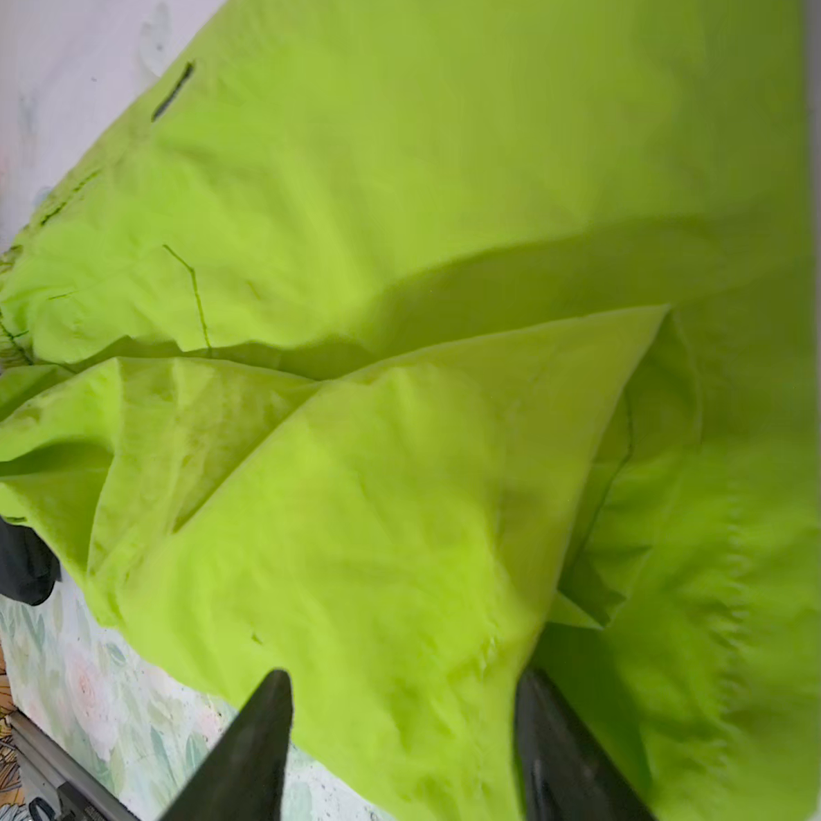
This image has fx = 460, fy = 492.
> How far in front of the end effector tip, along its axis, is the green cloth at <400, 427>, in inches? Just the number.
2.1
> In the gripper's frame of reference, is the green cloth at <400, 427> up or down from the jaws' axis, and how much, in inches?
up: 1.2
